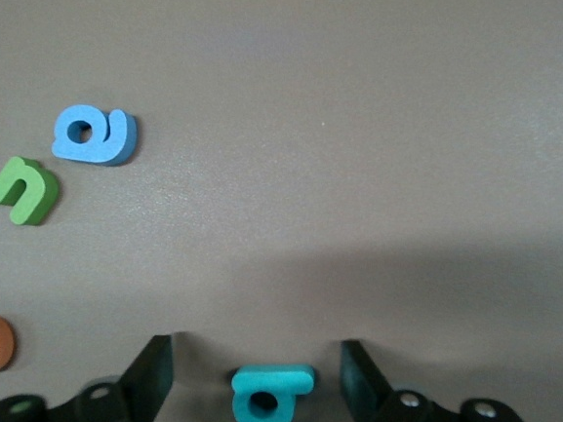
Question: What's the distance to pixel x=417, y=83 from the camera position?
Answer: 15.1 cm

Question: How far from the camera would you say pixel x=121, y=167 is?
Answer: 16.5 cm

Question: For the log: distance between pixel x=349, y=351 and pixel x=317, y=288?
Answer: 2.7 cm

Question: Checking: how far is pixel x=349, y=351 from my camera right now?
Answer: 13.8 cm

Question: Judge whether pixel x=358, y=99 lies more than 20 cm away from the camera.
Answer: no

